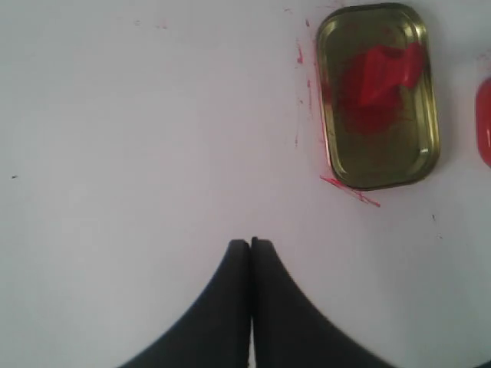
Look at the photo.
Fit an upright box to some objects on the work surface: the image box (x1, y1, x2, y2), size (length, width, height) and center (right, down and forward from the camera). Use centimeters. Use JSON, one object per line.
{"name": "red object", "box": [338, 43, 423, 134], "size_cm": [5.8, 4.5, 4.9], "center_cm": [9.4, -6.6, 25.9]}

